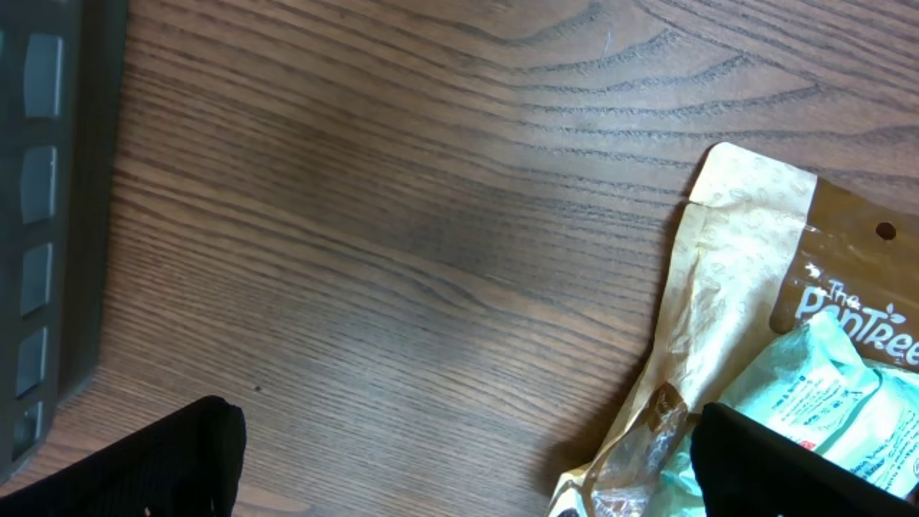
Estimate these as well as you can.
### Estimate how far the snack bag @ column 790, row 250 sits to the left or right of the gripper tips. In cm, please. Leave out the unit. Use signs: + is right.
+13.5

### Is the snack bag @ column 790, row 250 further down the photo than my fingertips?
no

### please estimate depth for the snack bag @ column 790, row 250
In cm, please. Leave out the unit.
18.9

